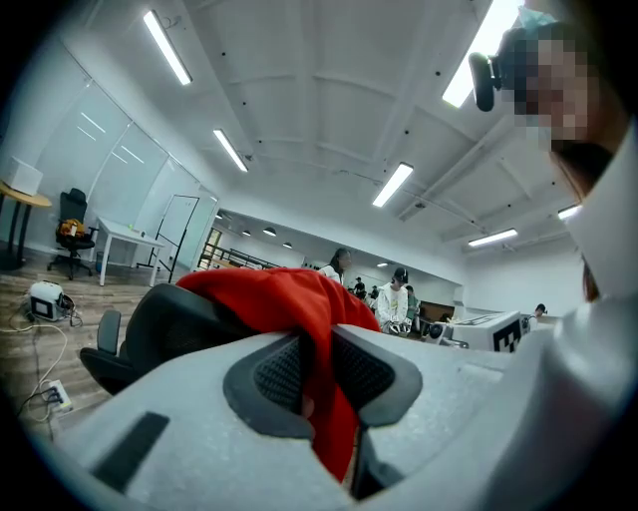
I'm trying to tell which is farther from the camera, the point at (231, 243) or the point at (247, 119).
the point at (231, 243)
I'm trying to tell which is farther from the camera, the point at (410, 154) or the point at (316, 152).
the point at (316, 152)
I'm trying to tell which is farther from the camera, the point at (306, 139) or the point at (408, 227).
the point at (408, 227)
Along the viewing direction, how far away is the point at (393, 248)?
about 400 cm
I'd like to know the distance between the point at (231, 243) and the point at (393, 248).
about 550 cm
